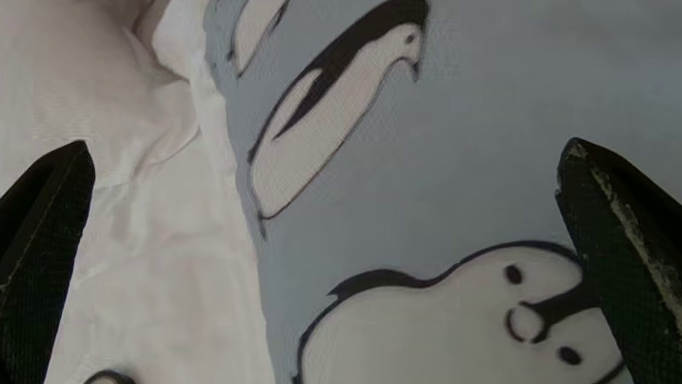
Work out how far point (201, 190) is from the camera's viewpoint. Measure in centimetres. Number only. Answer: 61.1
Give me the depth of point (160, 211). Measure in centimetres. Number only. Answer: 62.2
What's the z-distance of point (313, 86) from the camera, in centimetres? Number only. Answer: 25.8
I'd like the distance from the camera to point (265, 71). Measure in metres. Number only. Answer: 0.302
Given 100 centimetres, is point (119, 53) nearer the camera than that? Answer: yes
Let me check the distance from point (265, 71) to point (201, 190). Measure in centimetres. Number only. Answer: 33.2
